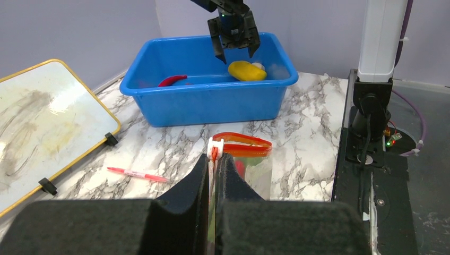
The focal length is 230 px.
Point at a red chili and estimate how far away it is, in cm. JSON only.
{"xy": [169, 81], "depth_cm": 71.1}
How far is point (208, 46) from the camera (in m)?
0.710
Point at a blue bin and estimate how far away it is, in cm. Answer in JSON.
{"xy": [221, 99], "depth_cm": 51.2}
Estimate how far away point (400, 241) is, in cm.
34.9
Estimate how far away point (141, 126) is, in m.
0.589
